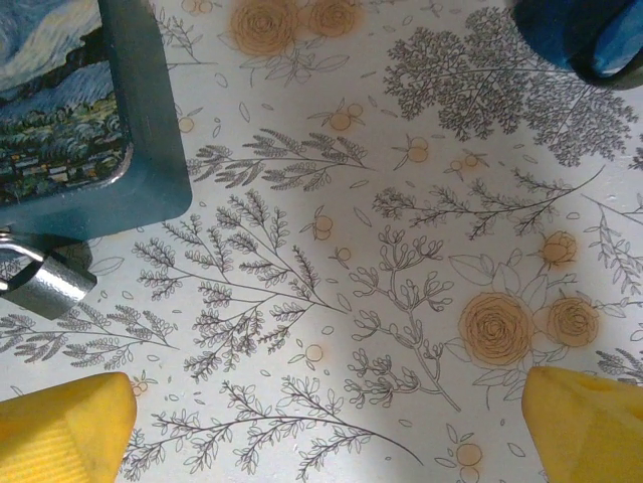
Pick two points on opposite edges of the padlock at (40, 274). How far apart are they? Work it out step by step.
True size ≈ 3.1 cm
Opposite edges: (25, 307), (51, 252)
Size in pixels = √((51 - 25)² + (307 - 252)²) = 61 px
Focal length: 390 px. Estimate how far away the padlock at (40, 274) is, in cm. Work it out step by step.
Depth = focal length × true size / size in pixels = 390 × 3.1 / 61 = 19.8 cm
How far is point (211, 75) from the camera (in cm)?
23.2
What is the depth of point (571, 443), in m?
0.078
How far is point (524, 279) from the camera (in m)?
0.211
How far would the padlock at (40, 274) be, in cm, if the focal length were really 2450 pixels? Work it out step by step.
Depth = focal length × true size / size in pixels = 2450 × 3.1 / 61 = 124.5 cm
